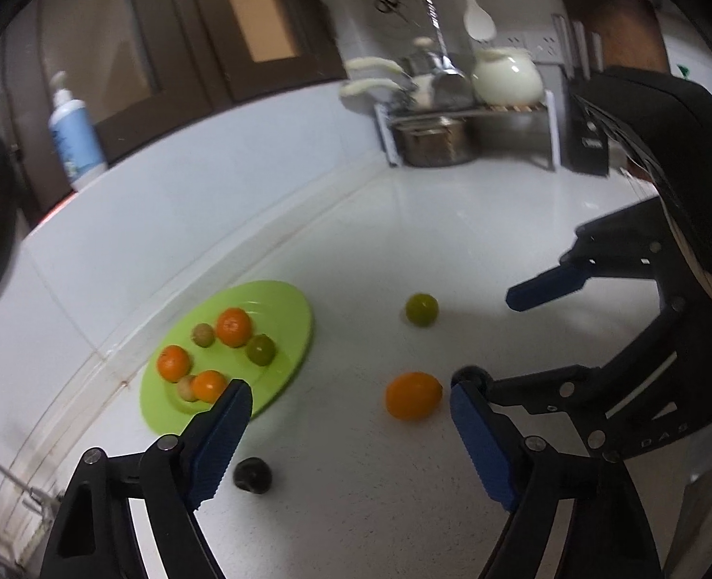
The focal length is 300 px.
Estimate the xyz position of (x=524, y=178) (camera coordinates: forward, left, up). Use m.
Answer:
(0.464, -0.318, 0.213)

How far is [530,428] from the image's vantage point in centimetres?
15.0

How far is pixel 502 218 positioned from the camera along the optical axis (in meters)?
0.366

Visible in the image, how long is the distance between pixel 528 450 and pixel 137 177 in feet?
1.468

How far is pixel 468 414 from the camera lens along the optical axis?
0.089m

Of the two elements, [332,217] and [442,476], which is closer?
[442,476]

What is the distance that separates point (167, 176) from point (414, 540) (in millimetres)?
464

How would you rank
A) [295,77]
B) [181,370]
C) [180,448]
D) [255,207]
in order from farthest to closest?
[295,77]
[255,207]
[181,370]
[180,448]

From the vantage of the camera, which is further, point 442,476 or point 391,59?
point 391,59

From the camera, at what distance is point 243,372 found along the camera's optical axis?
10.11 inches

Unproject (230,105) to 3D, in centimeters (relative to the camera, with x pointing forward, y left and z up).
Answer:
(42.3, 22.4, 33.8)

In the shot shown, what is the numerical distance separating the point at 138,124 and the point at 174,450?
485 millimetres

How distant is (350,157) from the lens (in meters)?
0.601

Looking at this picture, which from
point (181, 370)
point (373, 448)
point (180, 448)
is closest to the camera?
point (180, 448)

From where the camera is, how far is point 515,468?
0.190 ft

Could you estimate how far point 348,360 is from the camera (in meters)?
0.243

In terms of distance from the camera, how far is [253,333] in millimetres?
301

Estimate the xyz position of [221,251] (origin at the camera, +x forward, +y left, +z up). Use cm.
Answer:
(41.1, 20.2, 6.0)

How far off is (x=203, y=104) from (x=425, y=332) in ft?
1.644

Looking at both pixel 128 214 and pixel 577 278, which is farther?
pixel 128 214

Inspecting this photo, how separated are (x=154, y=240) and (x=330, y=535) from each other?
0.392m

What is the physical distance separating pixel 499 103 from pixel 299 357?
1.907ft

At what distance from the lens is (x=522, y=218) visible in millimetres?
353
